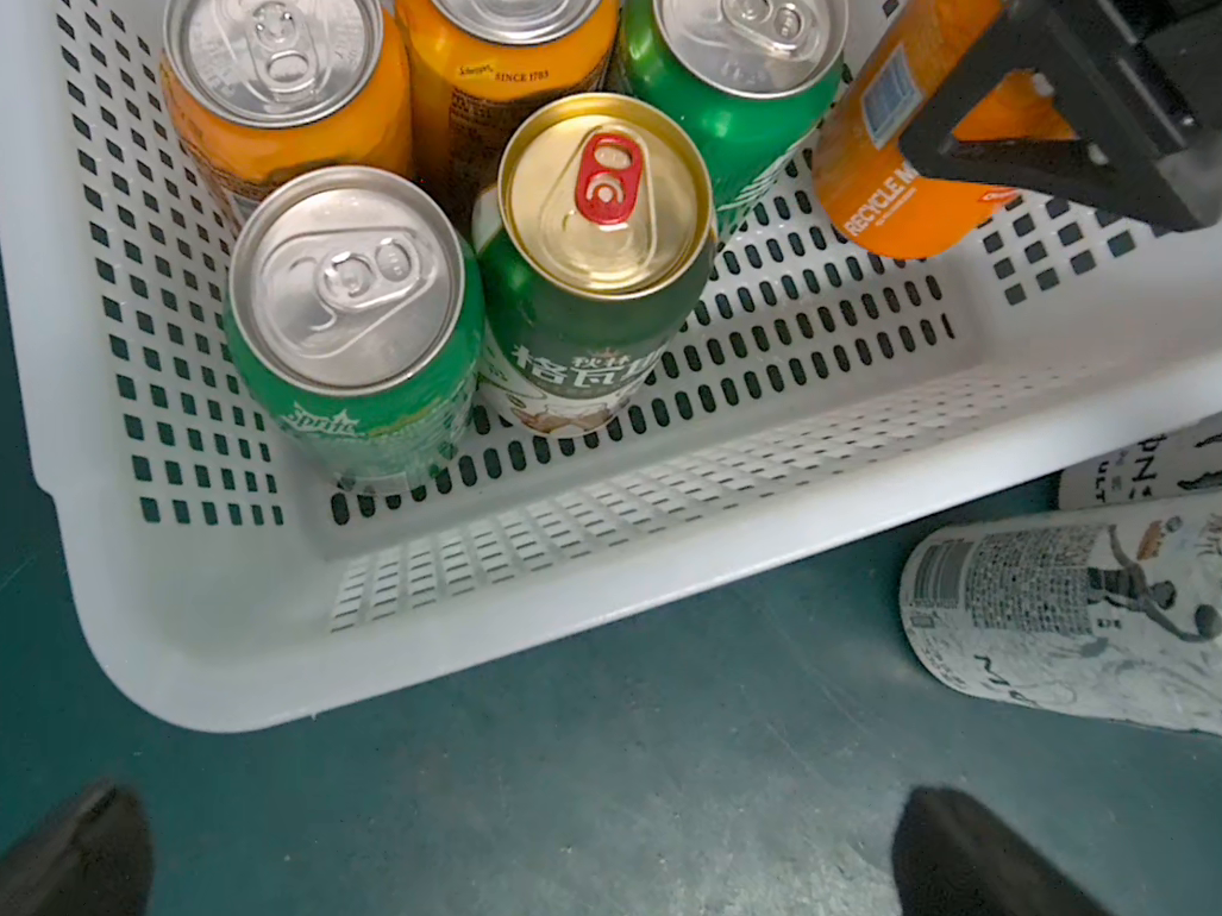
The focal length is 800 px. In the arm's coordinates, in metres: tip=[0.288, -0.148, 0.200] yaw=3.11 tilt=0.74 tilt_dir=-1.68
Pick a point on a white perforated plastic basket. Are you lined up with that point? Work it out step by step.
White perforated plastic basket: pixel (186, 632)
Spot straight below the gripper: (483, 691)
Offset right in the picture ≈ -0.073 m
Offset up in the picture ≈ 0.021 m
Picture right, in the arm's axes = (cos(yaw), sin(yaw)) = (cos(3.11), sin(3.11)) = (-1.000, 0.032)
Picture up, in the arm's axes = (-sin(yaw), cos(yaw)) = (-0.032, -1.000)
Move = offset right · picture right + offset up · picture up = -0.073 · (-1.000, 0.032) + 0.021 · (-0.032, -1.000) = (0.072, -0.023) m
Goal = tip + move = (0.288, -0.148) + (0.072, -0.023) = (0.360, -0.171) m
Length of the move = √(0.072² + (-0.023)²) = 0.076 m
Lined up (within 0.02 m)? 0.076 ≥ 0.02, so no
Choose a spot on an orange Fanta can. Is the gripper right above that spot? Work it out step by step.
Orange Fanta can: pixel (896, 123)
Spot straight below the gripper: (483, 691)
Offset right in the picture ≈ 0.119 m
Offset up in the picture ≈ 0.158 m
Picture right, in the arm's axes = (cos(yaw), sin(yaw)) = (cos(3.11), sin(3.11)) = (-1.000, 0.032)
Picture up, in the arm's axes = (-sin(yaw), cos(yaw)) = (-0.032, -1.000)
Move = offset right · picture right + offset up · picture up = 0.119 · (-1.000, 0.032) + 0.158 · (-0.032, -1.000) = (-0.124, -0.154) m
Goal = tip + move = (0.288, -0.148) + (-0.124, -0.154) = (0.164, -0.302) m
Length of the move = √((-0.124)² + (-0.154)²) = 0.198 m
Lined up (within 0.02 m)? 0.198 ≥ 0.02, so no
